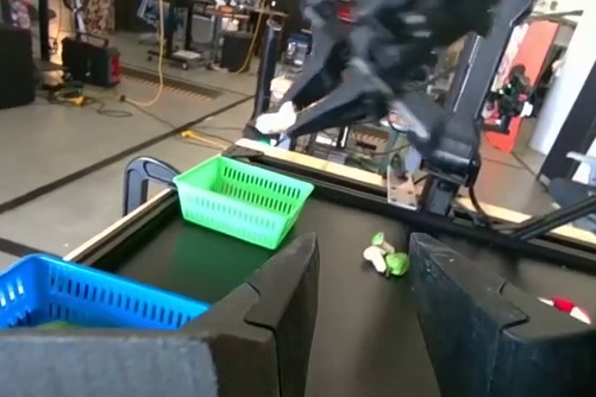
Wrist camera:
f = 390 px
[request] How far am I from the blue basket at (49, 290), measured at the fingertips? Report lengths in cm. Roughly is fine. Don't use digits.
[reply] Thirty-one centimetres
